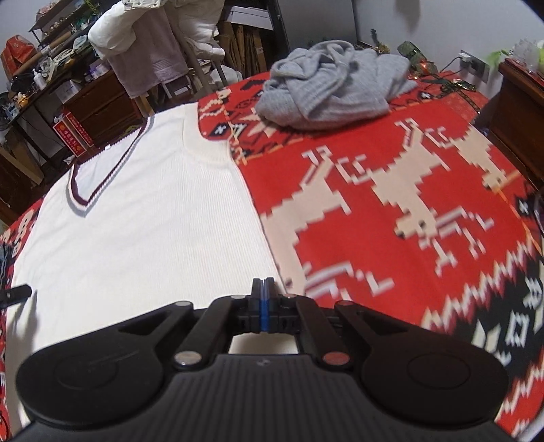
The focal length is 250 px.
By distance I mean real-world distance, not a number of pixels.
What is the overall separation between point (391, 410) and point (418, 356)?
0.064 feet

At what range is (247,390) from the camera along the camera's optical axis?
0.047m

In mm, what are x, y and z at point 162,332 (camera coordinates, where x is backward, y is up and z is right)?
(-64, -30, -31)

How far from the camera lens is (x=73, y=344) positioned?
51 millimetres

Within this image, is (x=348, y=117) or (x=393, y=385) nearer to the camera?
(x=393, y=385)

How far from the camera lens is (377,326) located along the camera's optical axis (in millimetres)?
73

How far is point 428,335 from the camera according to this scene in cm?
6.1

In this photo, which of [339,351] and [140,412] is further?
[339,351]

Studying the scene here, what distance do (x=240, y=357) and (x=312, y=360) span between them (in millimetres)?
19

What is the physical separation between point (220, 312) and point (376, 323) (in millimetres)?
53

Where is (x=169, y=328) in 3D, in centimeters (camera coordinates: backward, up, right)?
(-6.8, -3.0, -3.0)

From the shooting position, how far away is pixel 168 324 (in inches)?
2.74

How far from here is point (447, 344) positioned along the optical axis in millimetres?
53

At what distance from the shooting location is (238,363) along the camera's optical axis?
56mm

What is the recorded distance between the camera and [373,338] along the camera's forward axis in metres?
0.063

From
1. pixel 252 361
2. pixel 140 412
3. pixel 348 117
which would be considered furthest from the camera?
pixel 348 117

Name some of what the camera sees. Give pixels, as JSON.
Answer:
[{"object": "red patterned blanket", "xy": [408, 204]}]
